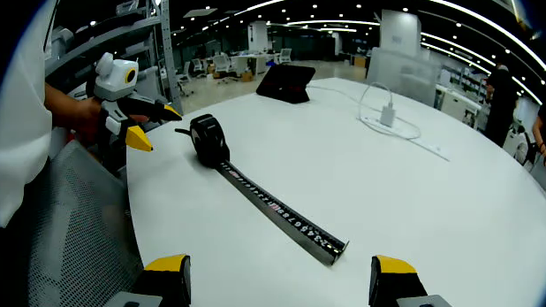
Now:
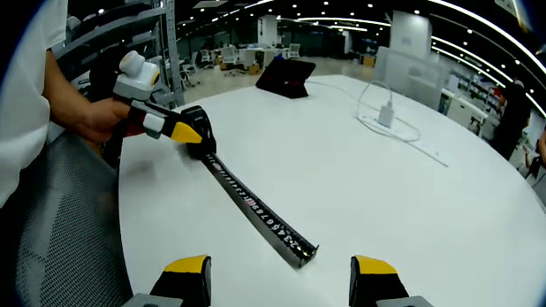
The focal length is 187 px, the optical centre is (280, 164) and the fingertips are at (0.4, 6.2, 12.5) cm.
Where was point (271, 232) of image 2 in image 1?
[301, 233]
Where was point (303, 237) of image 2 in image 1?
[332, 235]
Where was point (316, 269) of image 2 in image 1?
[346, 264]
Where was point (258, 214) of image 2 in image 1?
[285, 217]
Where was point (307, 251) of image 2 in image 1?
[337, 248]
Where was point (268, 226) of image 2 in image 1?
[296, 228]
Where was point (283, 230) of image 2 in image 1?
[311, 231]
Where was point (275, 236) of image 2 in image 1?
[305, 237]
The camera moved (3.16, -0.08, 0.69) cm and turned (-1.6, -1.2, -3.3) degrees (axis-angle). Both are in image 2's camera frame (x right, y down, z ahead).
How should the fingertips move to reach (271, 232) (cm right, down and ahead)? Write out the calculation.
In image 1: (301, 233)
Lens distortion: small
Corrected for the turn = (301, 233) rotated by (1.6, 1.2, 3.3) degrees = (301, 228)
Parallax in x = 301 - 271 = 30 px
Pixels from centre = 301 - 280 = 21 px
Depth = (focal length * move right - pixels from centre * move ahead) / parallax = (187 * 3.16 - 21 * 0.69) / 30 = (590.92 - 14.49) / 30 = 576.43 / 30 = 19.2 cm
Right of the camera: about -1.0 cm
Down from the camera: about 7.3 cm
From the fingertips = (right, down, depth) - fingertips = (-1.0, 7.3, 19.2) - (0.4, 6.2, 12.5) = (-1.4, 1.1, 6.7) cm
Is that point where the fingertips would close? no
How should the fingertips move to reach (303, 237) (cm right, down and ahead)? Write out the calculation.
In image 1: (332, 235)
Lens distortion: small
Corrected for the turn = (332, 235) rotated by (1.6, 1.2, 3.3) degrees = (332, 232)
Parallax in x = 332 - 303 = 29 px
Pixels from centre = 332 - 280 = 52 px
Depth = (focal length * move right - pixels from centre * move ahead) / parallax = (187 * 3.16 - 52 * 0.69) / 29 = (590.92 - 35.88) / 29 = 555.04 / 29 = 19.1 cm
Right of the camera: about 2.5 cm
Down from the camera: about 7.9 cm
From the fingertips = (right, down, depth) - fingertips = (2.5, 7.9, 19.1) - (0.4, 6.2, 12.5) = (2.1, 1.7, 6.6) cm
Is that point where the fingertips would close? no
